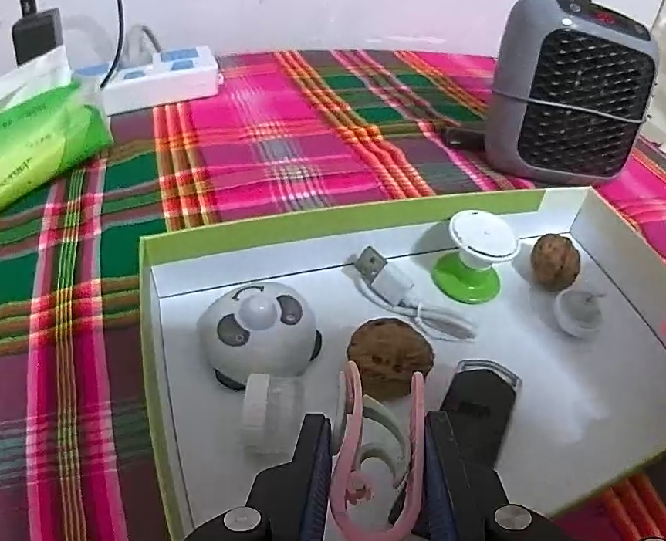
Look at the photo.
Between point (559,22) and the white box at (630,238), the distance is 0.135 meters.
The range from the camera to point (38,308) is 0.194 meters.
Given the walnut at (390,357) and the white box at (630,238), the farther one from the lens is the white box.
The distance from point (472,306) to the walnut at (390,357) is 0.070 meters.
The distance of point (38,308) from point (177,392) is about 0.090 meters.
